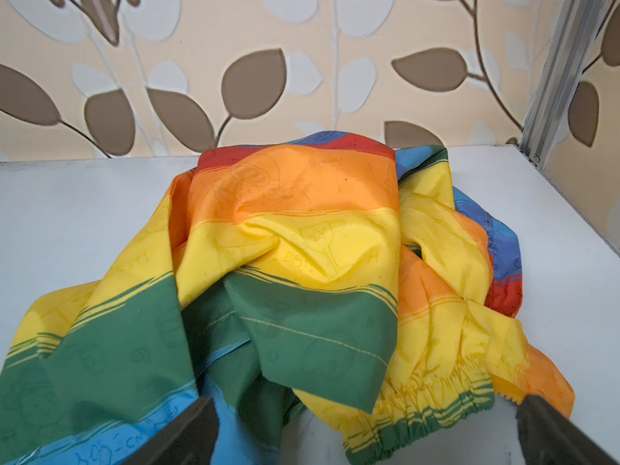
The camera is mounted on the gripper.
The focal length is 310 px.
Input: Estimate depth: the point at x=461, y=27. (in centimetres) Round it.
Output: Approximately 38 centimetres.
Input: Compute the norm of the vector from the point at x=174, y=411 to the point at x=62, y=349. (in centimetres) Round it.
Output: Approximately 6 centimetres.
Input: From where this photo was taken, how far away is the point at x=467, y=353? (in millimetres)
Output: Approximately 150 millimetres.
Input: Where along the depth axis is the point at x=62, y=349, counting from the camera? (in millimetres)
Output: Approximately 172 millimetres.
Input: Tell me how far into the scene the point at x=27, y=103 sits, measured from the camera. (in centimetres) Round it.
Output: Approximately 52 centimetres.
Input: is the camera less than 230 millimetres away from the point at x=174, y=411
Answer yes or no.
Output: Yes.
